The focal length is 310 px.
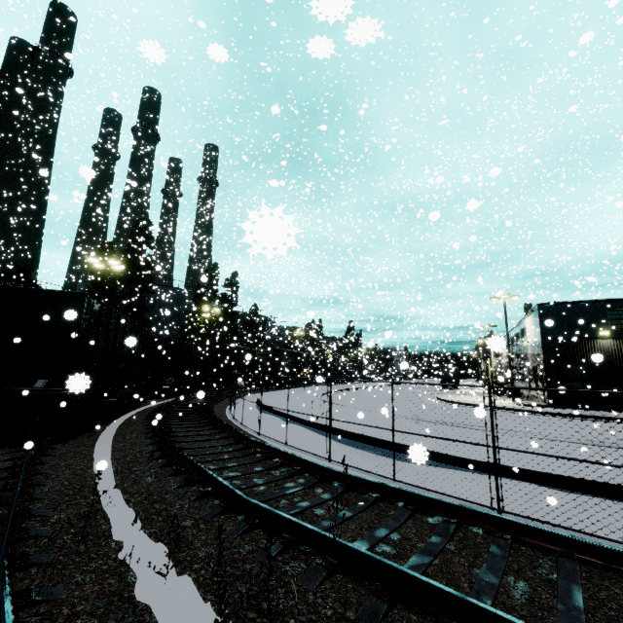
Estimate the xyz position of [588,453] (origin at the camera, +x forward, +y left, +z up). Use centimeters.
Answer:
(909, -808, -413)

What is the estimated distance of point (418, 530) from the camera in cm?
441

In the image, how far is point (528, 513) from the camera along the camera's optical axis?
532 cm

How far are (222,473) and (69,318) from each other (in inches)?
180

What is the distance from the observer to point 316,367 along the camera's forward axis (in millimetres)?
49750

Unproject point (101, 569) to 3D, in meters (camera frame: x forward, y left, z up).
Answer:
(3.45, 2.32, -2.86)

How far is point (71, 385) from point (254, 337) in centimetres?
5527

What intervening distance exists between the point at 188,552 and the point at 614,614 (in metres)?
4.45

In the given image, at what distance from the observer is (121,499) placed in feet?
17.7

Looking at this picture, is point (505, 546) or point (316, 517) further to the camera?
point (316, 517)

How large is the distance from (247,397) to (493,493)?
80.7ft

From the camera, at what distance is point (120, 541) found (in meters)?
4.10

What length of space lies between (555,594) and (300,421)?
39.1ft

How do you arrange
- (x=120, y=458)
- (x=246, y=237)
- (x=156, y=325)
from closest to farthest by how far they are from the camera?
(x=246, y=237)
(x=120, y=458)
(x=156, y=325)

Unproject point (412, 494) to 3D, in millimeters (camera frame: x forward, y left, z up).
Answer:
(5086, -1645, -2980)

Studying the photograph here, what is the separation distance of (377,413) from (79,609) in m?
15.6

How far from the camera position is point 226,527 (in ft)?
14.2

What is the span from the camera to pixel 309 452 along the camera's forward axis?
8695 millimetres

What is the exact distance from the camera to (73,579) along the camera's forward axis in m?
3.21

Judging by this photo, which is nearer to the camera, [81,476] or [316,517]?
[316,517]

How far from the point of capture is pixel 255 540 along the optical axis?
3.99m

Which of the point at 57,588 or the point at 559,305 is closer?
the point at 57,588

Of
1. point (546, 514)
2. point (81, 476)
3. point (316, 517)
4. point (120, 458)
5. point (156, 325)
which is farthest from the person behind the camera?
point (156, 325)
